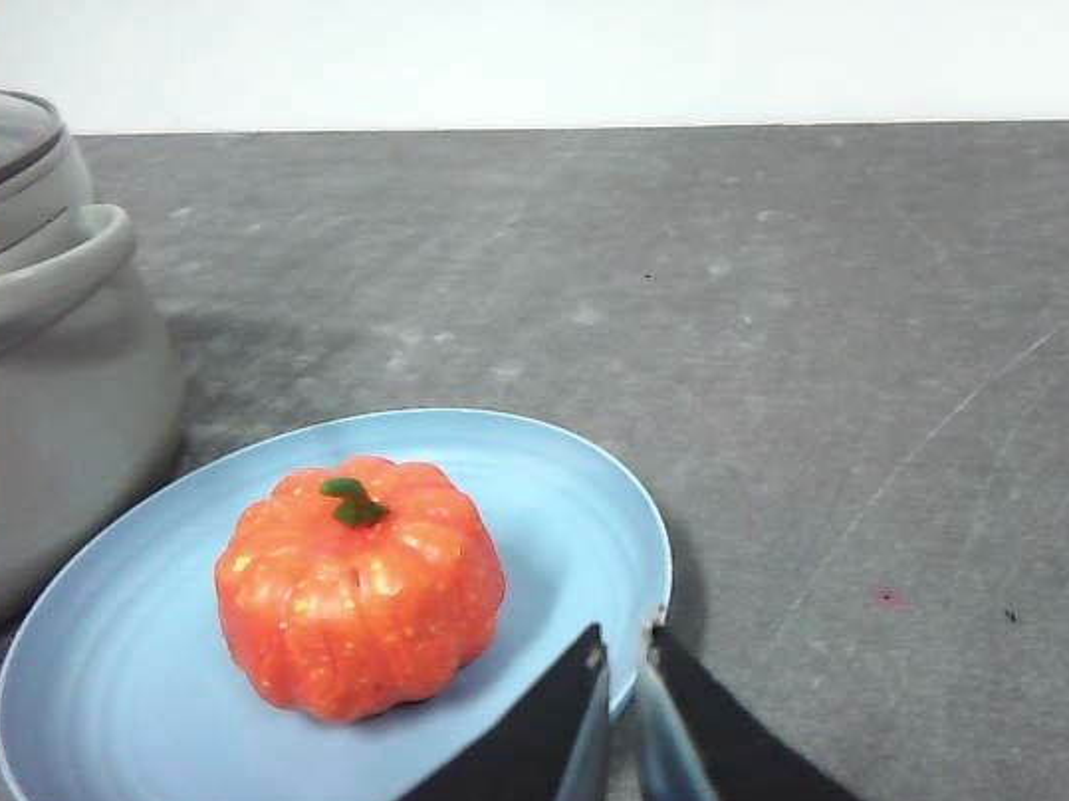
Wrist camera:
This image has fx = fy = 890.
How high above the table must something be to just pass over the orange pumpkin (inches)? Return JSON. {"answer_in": 2.6}
